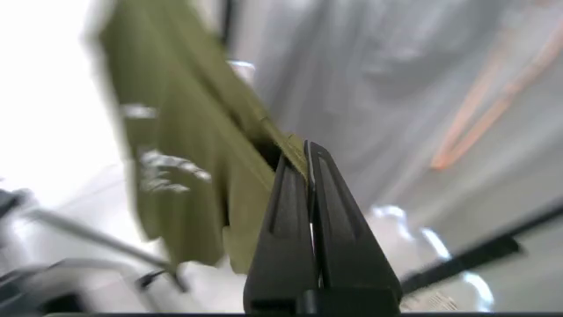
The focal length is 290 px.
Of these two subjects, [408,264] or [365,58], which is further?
[408,264]

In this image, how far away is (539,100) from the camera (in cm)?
78.1

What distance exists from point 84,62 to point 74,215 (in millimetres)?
868

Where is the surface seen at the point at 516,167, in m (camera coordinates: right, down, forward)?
(0.748, 0.033, 0.883)

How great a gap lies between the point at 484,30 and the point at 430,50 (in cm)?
7.0

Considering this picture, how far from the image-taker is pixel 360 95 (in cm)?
52.2

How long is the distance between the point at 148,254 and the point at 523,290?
1.372m

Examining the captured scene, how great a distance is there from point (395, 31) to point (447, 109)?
0.639 ft

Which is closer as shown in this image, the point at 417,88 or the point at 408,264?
the point at 417,88

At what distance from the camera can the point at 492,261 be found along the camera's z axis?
45.0cm

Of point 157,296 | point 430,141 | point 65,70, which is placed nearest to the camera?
point 430,141

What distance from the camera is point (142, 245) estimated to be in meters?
0.978

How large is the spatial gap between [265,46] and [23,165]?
1.112 meters

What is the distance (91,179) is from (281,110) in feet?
3.007

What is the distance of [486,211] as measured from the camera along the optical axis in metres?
1.026

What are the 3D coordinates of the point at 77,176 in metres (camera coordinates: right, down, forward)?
(-0.768, 0.072, 1.066)

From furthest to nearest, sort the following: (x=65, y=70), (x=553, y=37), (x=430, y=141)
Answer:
1. (x=65, y=70)
2. (x=553, y=37)
3. (x=430, y=141)

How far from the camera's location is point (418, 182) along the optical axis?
1.172 metres

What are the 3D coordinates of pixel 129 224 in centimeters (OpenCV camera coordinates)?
(-53.9, 24.2, 101.2)

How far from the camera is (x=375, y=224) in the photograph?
1282 millimetres

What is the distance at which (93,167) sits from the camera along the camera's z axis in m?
1.105

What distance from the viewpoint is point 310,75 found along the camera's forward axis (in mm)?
485

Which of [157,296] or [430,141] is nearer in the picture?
[430,141]
